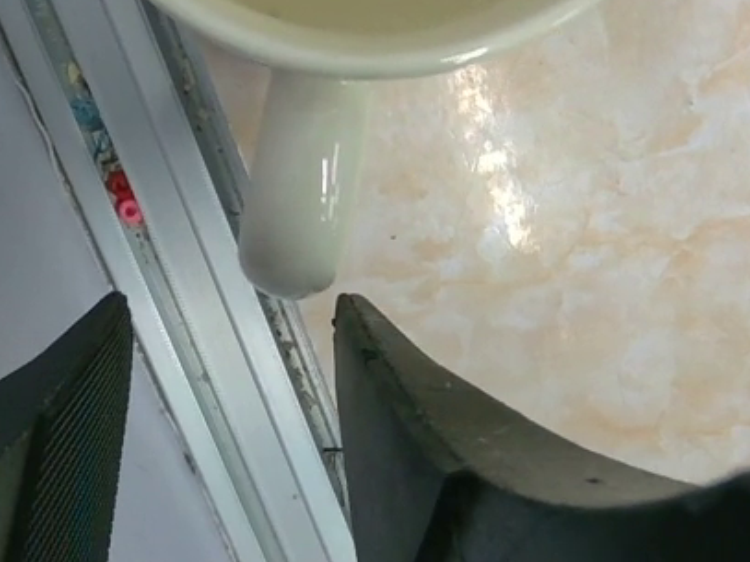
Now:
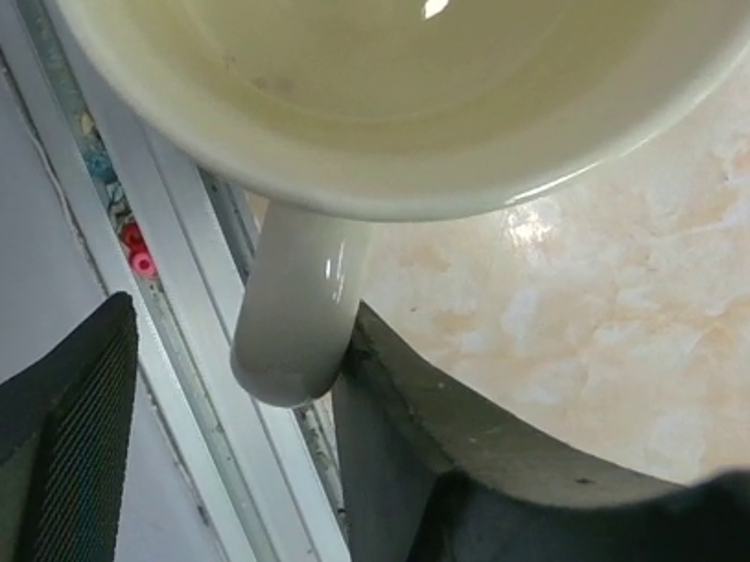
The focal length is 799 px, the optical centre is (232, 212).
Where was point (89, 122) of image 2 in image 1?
[76, 70]
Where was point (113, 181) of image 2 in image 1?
[99, 129]
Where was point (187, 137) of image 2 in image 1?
out of view
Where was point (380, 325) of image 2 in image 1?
on the gripper
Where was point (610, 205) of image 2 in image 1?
[581, 131]
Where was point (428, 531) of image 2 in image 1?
on the gripper
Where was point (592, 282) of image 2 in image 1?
[565, 208]
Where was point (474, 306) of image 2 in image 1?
[452, 233]
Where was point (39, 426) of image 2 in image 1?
on the gripper
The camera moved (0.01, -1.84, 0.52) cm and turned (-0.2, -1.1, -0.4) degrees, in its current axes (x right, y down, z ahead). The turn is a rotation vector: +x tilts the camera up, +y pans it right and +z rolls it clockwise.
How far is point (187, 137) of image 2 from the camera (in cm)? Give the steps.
Same point in image 1: out of view, so can't triangulate
Depth ≈ 9.4 cm
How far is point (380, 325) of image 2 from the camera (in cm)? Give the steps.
Same point in image 1: it moves with the camera, so can't triangulate
Depth ≈ 12.8 cm
